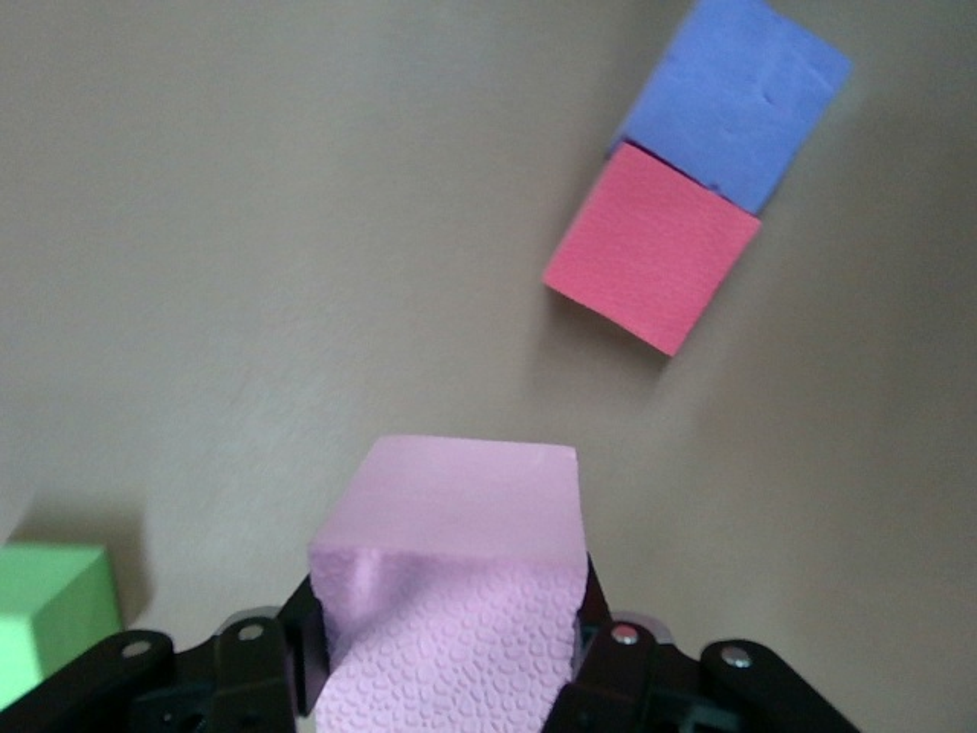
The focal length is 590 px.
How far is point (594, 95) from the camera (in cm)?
26.5
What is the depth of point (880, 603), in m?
0.328
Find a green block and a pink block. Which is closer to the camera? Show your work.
Green block: at (58, 607), depth: about 29.7 cm
Pink block: at (652, 243), depth: about 22.9 cm
Comparison: 22.9 < 29.7
Closer to the camera: pink block
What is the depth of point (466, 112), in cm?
26.8
